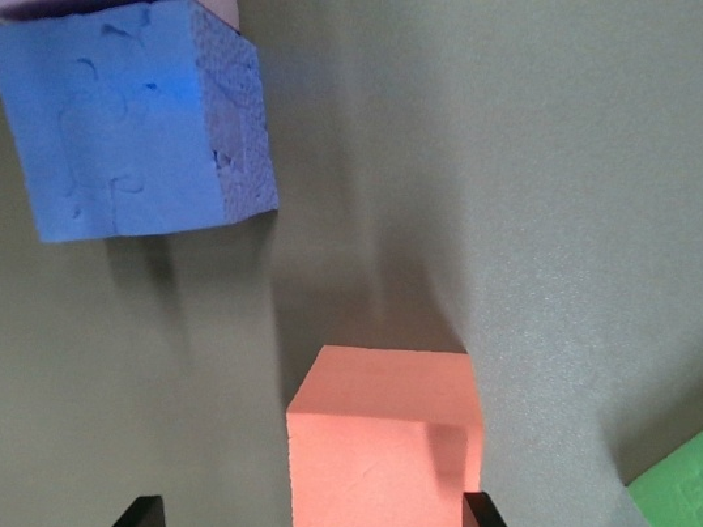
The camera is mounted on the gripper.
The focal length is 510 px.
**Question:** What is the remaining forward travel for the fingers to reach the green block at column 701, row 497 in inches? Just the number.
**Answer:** 0.8

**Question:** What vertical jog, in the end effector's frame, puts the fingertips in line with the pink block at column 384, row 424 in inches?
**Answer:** up: 1.0

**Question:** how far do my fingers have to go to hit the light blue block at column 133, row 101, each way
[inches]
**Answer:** left: 1.9, up: 4.7, back: 0.5

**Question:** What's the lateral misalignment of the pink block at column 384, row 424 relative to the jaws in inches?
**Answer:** right: 0.9

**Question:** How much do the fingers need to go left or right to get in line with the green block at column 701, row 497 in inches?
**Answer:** right: 5.6

